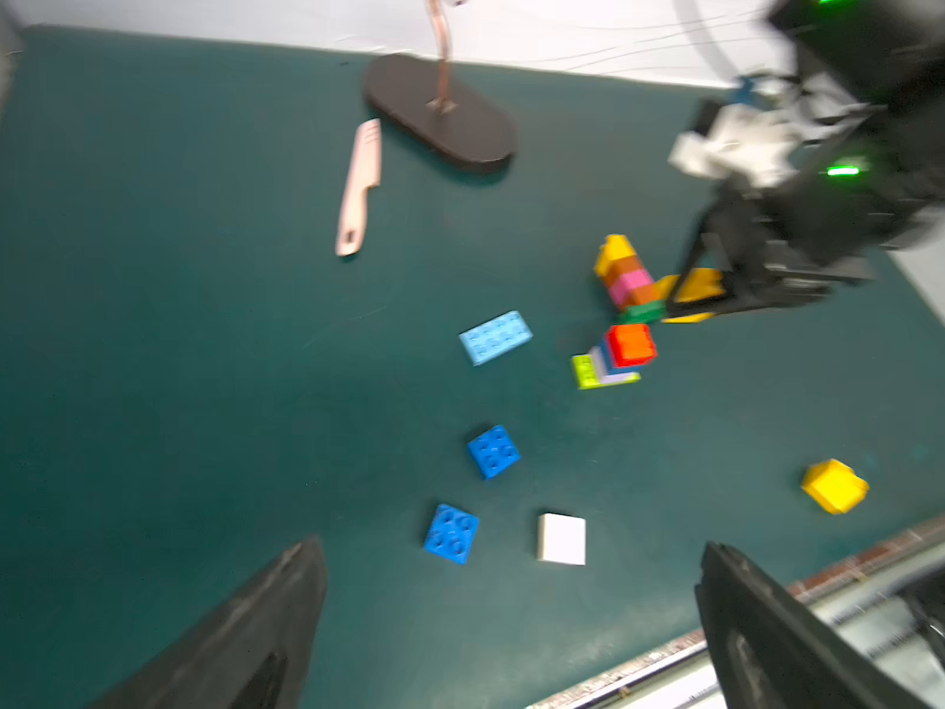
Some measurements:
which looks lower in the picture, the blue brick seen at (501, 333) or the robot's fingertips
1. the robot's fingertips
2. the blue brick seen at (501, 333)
1.
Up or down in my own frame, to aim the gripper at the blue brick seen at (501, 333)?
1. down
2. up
1.
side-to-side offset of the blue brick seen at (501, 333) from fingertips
0.4 inches left
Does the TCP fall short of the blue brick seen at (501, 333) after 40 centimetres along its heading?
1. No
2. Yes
1.
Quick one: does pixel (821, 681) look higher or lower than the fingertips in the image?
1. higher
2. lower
2.
